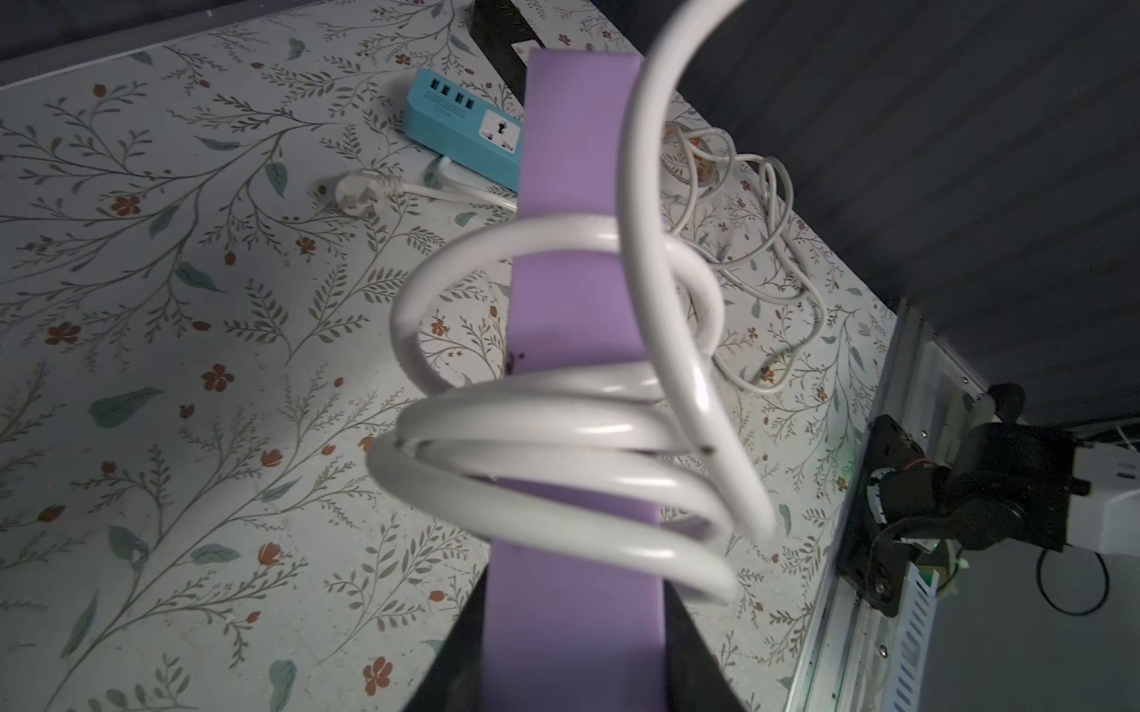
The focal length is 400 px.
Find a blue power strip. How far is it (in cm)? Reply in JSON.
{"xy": [453, 122], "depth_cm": 34.3}
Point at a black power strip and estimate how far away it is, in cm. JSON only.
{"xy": [504, 35], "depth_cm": 42.0}
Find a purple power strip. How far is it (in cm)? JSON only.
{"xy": [576, 616], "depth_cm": 6.6}
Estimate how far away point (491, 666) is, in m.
0.065
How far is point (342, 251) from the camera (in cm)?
31.4
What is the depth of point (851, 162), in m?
0.520
